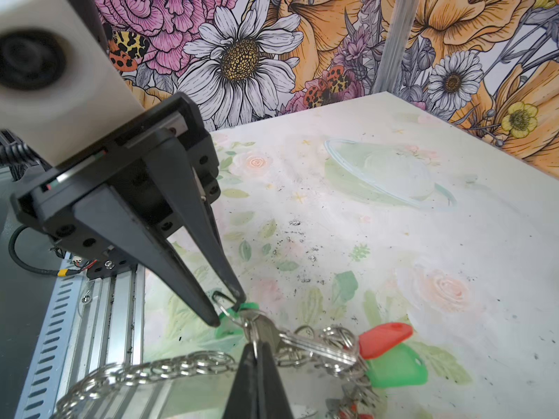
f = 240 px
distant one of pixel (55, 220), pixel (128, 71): pixel (128, 71)
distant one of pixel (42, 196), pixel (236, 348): pixel (236, 348)
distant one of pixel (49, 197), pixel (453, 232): pixel (453, 232)
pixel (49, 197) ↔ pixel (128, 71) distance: 563 mm
